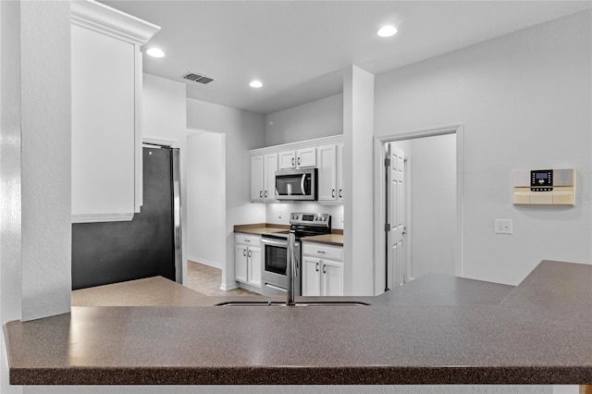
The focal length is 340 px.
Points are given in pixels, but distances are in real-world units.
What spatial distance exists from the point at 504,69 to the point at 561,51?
1.22 ft

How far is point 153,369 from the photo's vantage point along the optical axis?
21.7 inches

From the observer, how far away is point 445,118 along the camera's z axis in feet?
10.1

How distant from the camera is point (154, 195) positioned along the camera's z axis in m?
3.26

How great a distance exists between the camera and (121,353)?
0.60m

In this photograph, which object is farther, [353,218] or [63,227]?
[353,218]

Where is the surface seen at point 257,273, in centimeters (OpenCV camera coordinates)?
(-53, 106, 467)

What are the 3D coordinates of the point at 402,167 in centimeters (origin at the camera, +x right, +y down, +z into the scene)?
(134, -36, 421)

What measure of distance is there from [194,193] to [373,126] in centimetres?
467

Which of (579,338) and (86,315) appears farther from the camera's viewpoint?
(86,315)

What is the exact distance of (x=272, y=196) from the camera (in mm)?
4910

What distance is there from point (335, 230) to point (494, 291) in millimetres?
2772

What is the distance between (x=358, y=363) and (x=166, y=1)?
2.49 m

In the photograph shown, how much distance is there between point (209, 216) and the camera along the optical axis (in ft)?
22.2

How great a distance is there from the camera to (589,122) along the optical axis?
92.4 inches

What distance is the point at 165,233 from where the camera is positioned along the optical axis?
130 inches

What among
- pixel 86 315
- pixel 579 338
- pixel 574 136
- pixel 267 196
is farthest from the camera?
pixel 267 196

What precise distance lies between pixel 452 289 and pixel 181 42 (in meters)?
2.75

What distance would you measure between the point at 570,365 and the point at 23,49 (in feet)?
4.10

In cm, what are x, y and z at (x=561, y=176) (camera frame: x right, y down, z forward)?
(192, -15, 243)

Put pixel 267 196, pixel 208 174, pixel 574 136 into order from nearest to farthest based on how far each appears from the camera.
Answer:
pixel 574 136 < pixel 267 196 < pixel 208 174

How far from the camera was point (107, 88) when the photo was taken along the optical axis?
1.32m
